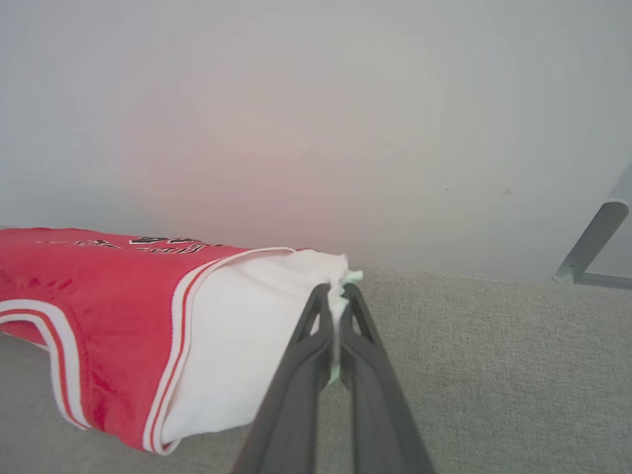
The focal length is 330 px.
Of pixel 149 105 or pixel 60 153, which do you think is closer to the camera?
pixel 149 105

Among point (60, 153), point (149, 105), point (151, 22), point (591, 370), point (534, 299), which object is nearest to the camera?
point (591, 370)

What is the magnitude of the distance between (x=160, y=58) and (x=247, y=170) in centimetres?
14.0

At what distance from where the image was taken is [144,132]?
0.378 meters

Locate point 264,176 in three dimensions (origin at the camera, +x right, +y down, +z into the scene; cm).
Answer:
(-6.2, -7.3, 40.0)

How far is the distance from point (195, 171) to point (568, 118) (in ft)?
1.315

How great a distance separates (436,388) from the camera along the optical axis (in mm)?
203

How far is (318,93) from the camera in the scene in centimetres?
30.8

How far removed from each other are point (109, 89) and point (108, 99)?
0.012 meters

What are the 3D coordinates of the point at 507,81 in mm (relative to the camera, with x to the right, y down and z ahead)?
(164, -133, 268)

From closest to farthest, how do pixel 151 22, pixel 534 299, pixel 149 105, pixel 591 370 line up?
pixel 591 370 → pixel 534 299 → pixel 151 22 → pixel 149 105

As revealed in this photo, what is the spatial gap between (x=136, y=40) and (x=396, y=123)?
0.252m

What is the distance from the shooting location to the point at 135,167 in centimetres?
42.3

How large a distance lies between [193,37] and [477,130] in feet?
0.898

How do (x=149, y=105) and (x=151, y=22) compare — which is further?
(x=149, y=105)

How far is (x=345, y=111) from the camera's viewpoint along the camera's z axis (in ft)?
1.040

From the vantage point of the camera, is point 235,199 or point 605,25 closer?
point 605,25

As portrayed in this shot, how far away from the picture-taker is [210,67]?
12.04 inches

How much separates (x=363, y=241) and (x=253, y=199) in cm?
15.9

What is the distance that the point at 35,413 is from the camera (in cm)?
22.5

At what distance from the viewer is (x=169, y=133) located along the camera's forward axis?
0.374 meters

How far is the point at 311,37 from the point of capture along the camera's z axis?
0.886 ft

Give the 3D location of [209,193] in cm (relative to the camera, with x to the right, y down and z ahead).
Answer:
(-13.9, -5.7, 43.7)
